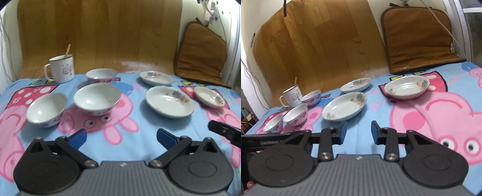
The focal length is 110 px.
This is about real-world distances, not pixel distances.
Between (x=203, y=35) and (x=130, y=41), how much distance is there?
0.36 meters

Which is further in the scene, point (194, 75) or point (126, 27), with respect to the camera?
point (194, 75)

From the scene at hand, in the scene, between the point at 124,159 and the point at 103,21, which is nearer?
the point at 124,159

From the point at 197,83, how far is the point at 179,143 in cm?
41.8

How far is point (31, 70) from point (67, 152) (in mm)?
562

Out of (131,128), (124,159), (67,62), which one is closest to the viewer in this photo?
(124,159)

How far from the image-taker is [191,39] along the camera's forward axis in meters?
0.38

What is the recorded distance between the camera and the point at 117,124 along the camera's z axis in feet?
0.67

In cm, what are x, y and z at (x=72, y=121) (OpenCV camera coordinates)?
(-10.0, 3.6, 20.3)

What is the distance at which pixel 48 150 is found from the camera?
63 millimetres

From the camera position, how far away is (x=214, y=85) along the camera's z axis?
0.37 metres

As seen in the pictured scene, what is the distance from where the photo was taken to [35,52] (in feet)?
1.23

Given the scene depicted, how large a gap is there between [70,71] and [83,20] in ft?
0.73

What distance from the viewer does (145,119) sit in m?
0.21

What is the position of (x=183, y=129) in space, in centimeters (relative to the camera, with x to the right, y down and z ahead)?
(11.5, 5.0, 18.9)

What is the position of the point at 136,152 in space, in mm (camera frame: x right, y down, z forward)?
(20, 73, 157)

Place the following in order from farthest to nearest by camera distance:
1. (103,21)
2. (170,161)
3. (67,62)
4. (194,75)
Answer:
(194,75), (103,21), (67,62), (170,161)

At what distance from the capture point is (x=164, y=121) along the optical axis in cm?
20.7

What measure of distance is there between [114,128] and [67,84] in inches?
10.02

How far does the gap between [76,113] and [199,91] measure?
0.35 metres

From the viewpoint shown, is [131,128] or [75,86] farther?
[75,86]

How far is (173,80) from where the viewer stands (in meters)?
0.34

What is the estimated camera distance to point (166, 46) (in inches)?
16.90
